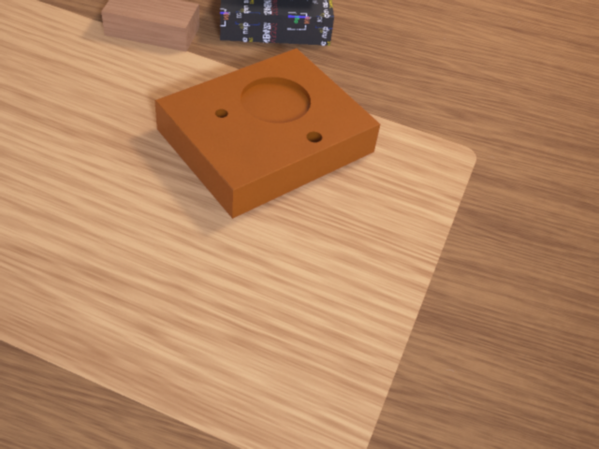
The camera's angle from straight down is 41°.
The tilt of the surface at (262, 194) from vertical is 0°.
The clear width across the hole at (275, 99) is 4 cm.
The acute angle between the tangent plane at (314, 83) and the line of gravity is 90°.
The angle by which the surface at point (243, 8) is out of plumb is 88°.
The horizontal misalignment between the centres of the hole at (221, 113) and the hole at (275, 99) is 4 cm.
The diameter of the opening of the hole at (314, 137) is 1 cm.
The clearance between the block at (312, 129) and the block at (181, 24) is 6 cm.
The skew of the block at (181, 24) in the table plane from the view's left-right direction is 12°.
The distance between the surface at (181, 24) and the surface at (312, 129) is 13 cm.
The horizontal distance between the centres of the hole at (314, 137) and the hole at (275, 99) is 4 cm.
